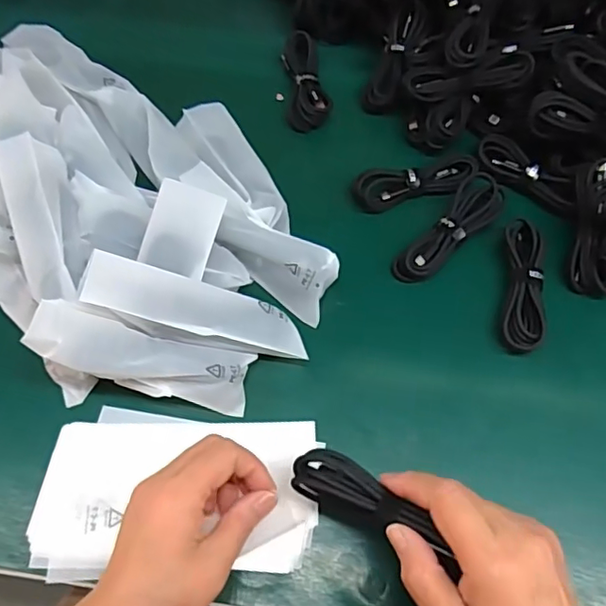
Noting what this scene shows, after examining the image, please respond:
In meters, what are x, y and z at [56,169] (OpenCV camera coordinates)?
(-0.185, -0.100, 0.416)

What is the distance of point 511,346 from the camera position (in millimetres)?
419

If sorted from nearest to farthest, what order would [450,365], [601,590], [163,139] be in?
[601,590] → [450,365] → [163,139]

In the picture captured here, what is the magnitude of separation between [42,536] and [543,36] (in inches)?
21.78

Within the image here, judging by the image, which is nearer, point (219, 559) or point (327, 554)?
point (219, 559)

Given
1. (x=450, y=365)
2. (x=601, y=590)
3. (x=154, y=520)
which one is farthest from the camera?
(x=450, y=365)

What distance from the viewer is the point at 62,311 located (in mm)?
343

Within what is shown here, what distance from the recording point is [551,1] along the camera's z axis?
495 mm

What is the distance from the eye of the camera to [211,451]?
0.32m

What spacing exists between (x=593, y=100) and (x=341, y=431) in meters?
0.33

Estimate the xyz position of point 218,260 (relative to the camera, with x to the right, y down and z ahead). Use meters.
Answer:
(-0.064, -0.032, 0.417)

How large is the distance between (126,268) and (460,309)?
25.4 cm

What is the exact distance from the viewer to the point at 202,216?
391 mm

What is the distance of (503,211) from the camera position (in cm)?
45.9

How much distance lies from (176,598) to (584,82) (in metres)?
0.46

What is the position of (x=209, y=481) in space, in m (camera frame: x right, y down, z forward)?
(-0.051, 0.098, 0.303)

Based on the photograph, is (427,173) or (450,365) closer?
(450,365)

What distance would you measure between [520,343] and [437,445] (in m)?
0.10

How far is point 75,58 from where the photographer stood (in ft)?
1.71

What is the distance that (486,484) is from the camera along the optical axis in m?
0.38

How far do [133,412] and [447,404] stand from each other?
0.754 ft

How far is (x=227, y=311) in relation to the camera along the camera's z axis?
15.31 inches

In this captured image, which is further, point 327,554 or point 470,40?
point 470,40
